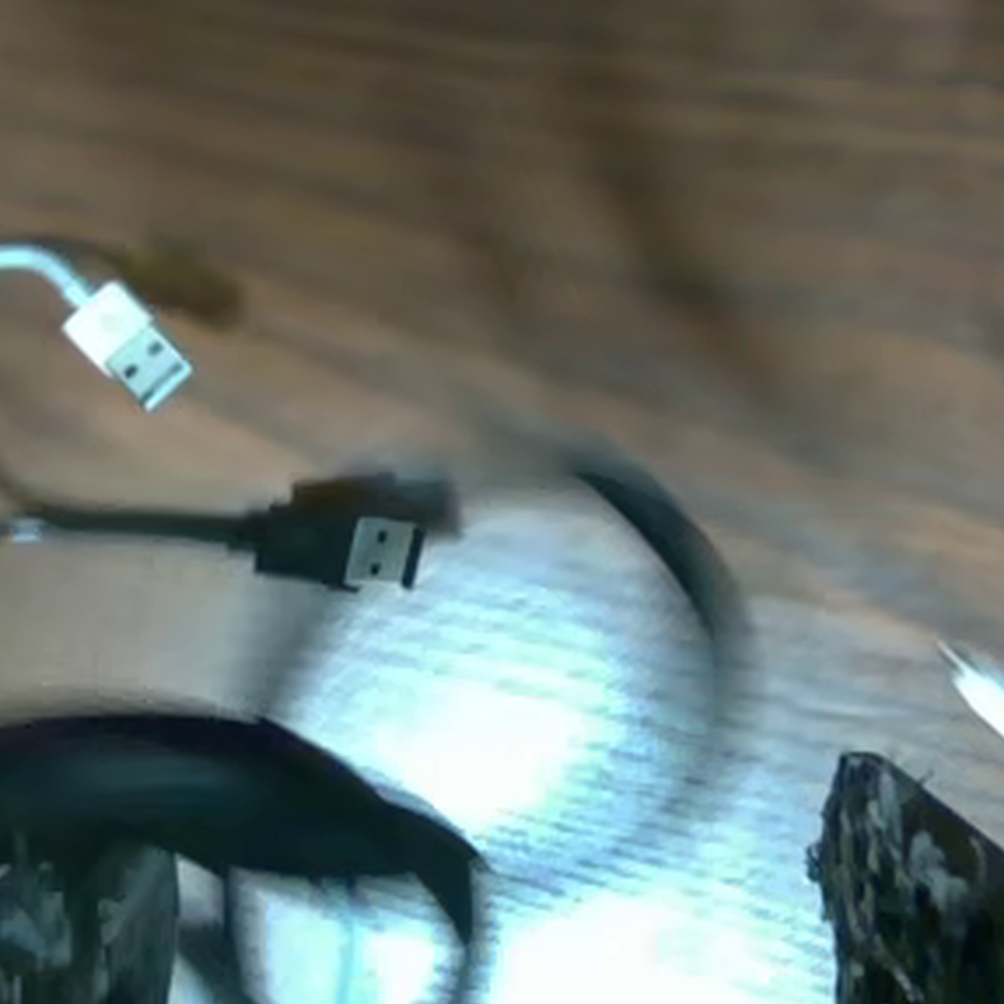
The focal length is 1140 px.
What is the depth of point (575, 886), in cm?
21.6
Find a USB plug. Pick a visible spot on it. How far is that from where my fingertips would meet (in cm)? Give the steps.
Where the fingertips would meet: pixel (477, 897), depth: about 9.5 cm
USB plug: pixel (113, 330), depth: about 23.0 cm
Forward = object depth - fingertip depth = 23.0 - 9.5 = 13.5 cm
Right of the fingertips: about -7.4 cm
Down from the fingertips: about -6.5 cm
Straight-line distance = sqrt(forward^2 + right^2 + down^2) = sqrt(13.5^2 + (-7.4)^2 + (-6.5)^2) = 16.7 cm
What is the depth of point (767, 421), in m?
0.192
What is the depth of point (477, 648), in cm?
21.5
